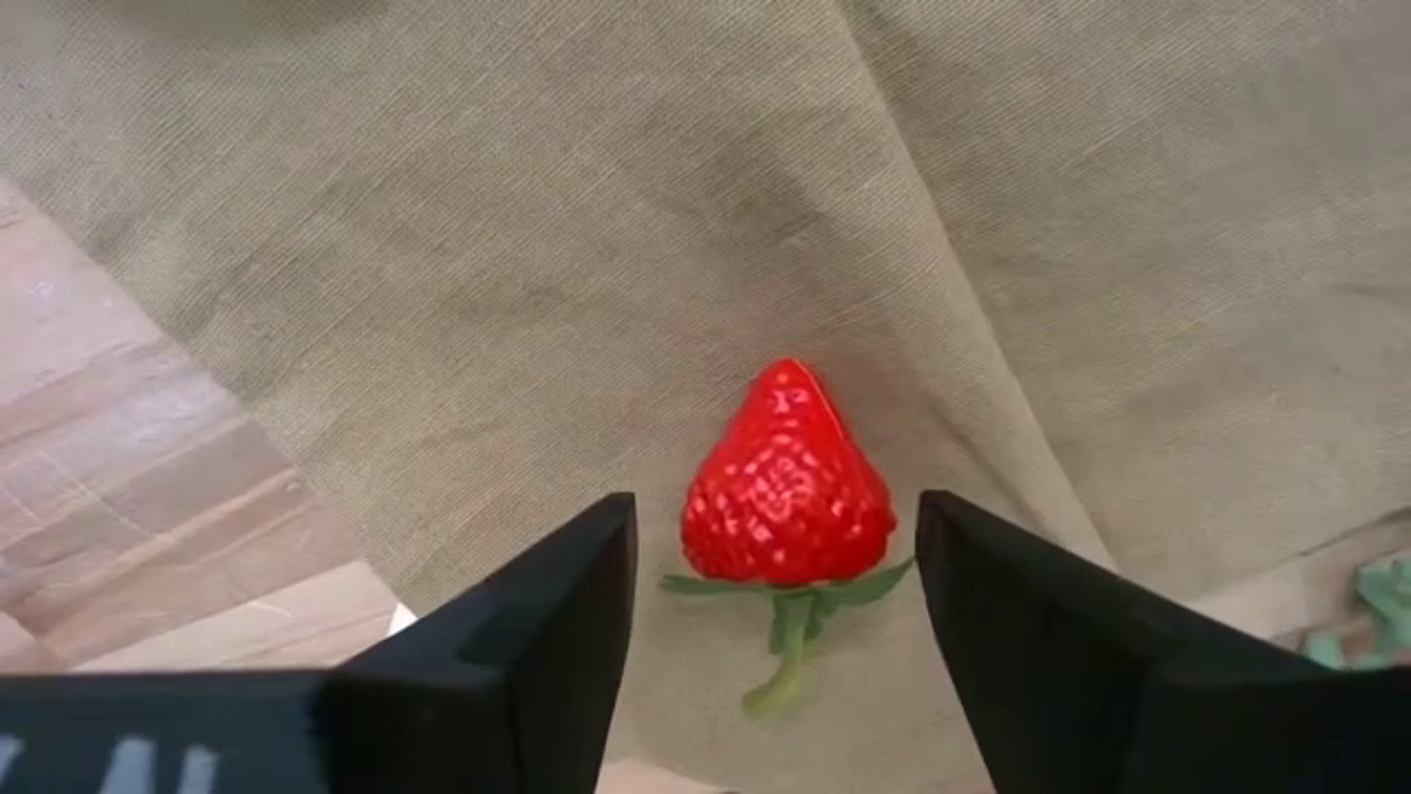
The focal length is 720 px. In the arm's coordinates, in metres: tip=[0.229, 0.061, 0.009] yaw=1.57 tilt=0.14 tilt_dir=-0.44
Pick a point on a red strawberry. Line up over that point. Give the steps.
Red strawberry: at (788, 490)
Going straight down, the gripper lands at: (788, 518)
Offset right in the picture ~ -0.001 m
Offset up in the picture ~ 0.010 m
Picture right, in the arm's axes = (cos(yaw), sin(yaw)) = (cos(1.57), sin(1.57)) = (0.001, 1.000)
Picture up, in the arm's axes = (-sin(yaw), cos(yaw)) = (-1.000, 0.001)
Move = offset right * picture right + offset up * picture up = -0.001 * (0.001, 1.000) + 0.010 * (-1.000, 0.001) = (-0.010, -0.001) m
Target = tip + move = (0.229, 0.061) + (-0.010, -0.001) = (0.219, 0.060) m
Length of the move = sqrt((-0.010)**2 + (-0.001)**2) = 0.010 m
Already lined up (within 0.02 m)? 0.010 < 0.02, so yes
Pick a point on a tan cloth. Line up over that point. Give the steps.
Tan cloth: at (552, 243)
Going straight down, the gripper lands at: (788, 518)
Offset right in the picture ~ -0.036 m
Offset up in the picture ~ 0.039 m
Picture right, in the arm's axes = (cos(yaw), sin(yaw)) = (cos(1.57), sin(1.57)) = (0.001, 1.000)
Picture up, in the arm's axes = (-sin(yaw), cos(yaw)) = (-1.000, 0.001)
Move = offset right * picture right + offset up * picture up = -0.036 * (0.001, 1.000) + 0.039 * (-1.000, 0.001) = (-0.039, -0.036) m
Target = tip + move = (0.229, 0.061) + (-0.039, -0.036) = (0.190, 0.025) m
Length of the move = sqrt((-0.039)**2 + (-0.036)**2) = 0.053 m
Already lined up (within 0.02 m)? 0.053 >= 0.02, so no
